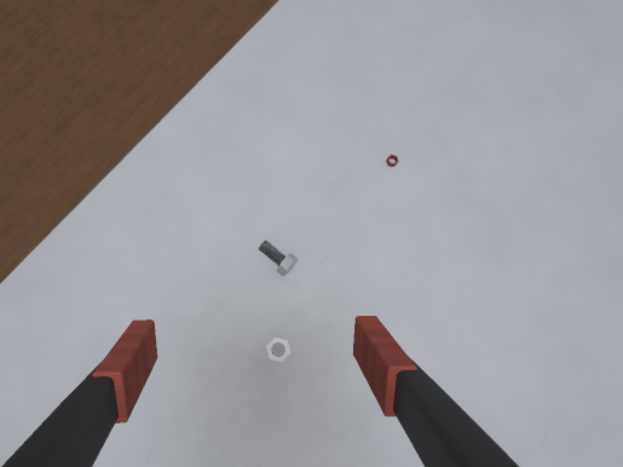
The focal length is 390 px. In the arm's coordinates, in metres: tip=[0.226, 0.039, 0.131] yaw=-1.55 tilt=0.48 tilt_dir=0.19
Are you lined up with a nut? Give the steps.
Nut: pixel (270, 350)
Spot straight below the gripper: (274, 342)
Offset right in the image: about -0.004 m
Offset up in the image: about -0.006 m
Image right, in the arm's axes = (cos(yaw), sin(yaw)) = (cos(-1.55), sin(-1.55)) = (0.021, -1.000)
Image up, in the arm's axes = (-sin(yaw), cos(yaw)) = (1.000, 0.021)
Move = offset right * image right + offset up * image up = -0.004 * (0.021, -1.000) + (-0.006) * (1.000, 0.021) = (-0.006, 0.004) m
New position = tip + move = (0.226, 0.039) + (-0.006, 0.004) = (0.220, 0.043) m
Distance to move = sqrt((-0.006)^2 + 0.004^2) = 0.007 m
Lined up (within 0.02 m)? 0.007 < 0.02, so yes
